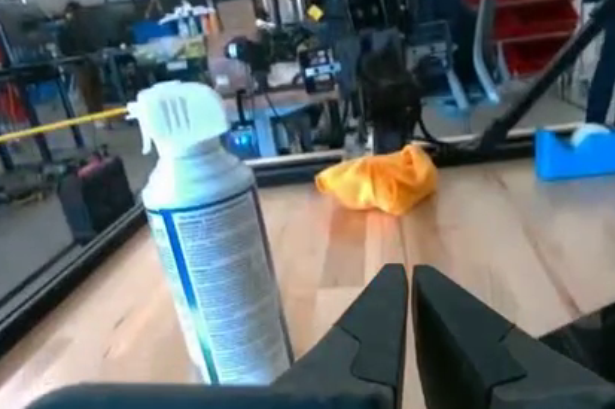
(1) Does the cloth at (380, 182) measure less than 40 mm from side to side? Write 1 for yes and 0 for no.
Solution: 0
(2) The cloth at (380, 182) length?
Solution: Roughly 139 mm.
(3) Report the depth value at the cloth at (380, 182).
Solution: Roughly 619 mm.
